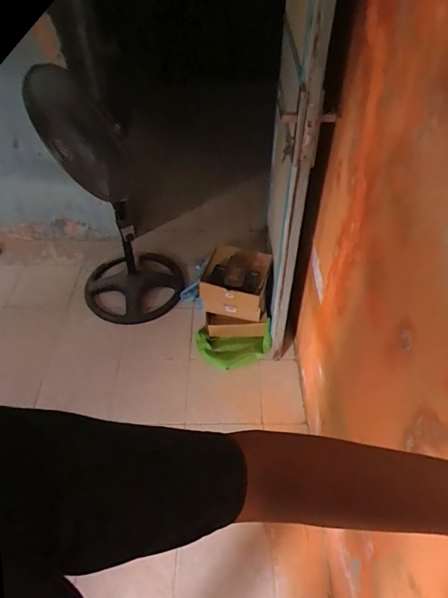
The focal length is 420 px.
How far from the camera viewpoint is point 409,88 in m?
0.780

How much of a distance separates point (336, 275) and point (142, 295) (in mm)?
1123

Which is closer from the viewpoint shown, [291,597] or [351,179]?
[351,179]

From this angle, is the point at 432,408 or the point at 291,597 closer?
the point at 432,408

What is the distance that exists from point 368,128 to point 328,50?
9.44 inches

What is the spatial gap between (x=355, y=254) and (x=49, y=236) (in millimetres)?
1751

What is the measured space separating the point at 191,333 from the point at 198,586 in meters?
0.931

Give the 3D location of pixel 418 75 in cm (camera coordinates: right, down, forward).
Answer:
(34.3, -39.3, 74.3)

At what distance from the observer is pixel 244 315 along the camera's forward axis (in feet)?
5.834

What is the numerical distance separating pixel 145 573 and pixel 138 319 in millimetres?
1013

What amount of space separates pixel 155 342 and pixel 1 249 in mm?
1048

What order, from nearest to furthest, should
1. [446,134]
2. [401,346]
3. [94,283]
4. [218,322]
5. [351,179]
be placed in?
[446,134] < [401,346] < [351,179] < [218,322] < [94,283]

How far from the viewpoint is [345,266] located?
1083mm

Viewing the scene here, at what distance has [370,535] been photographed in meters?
0.891

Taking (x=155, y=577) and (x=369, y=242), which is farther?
(x=155, y=577)

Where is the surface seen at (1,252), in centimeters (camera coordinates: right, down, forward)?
(-119.4, -24.9, 225.9)

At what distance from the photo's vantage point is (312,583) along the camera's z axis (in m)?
1.238

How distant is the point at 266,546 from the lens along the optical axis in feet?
4.236

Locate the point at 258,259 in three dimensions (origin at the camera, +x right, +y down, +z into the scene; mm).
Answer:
(141, -160, 1730)

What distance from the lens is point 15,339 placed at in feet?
6.649

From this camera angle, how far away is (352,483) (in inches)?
12.74

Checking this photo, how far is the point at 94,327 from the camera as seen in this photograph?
6.507ft

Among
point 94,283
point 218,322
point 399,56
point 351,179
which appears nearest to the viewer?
point 399,56
